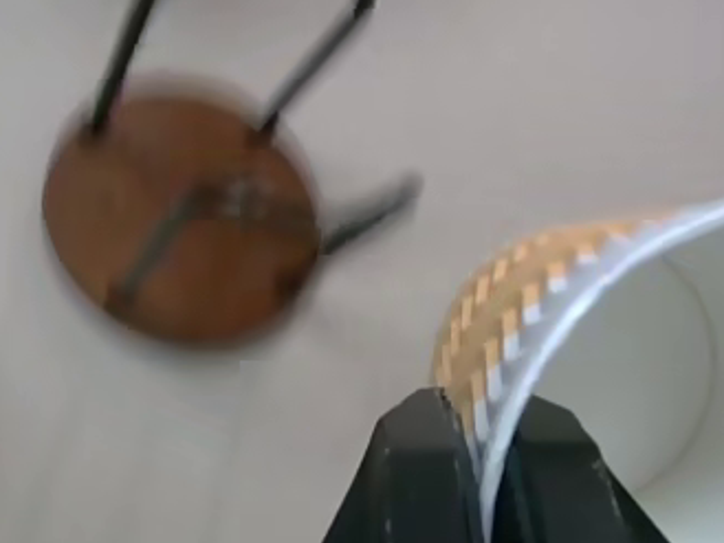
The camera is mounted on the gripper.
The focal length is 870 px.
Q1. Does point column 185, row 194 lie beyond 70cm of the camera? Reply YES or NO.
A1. NO

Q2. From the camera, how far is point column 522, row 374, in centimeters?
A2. 7.3

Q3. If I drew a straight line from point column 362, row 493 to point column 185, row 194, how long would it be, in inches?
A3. 10.7

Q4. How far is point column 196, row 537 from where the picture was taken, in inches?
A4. 12.3

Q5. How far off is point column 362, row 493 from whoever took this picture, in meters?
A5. 0.073

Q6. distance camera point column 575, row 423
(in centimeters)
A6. 7.6

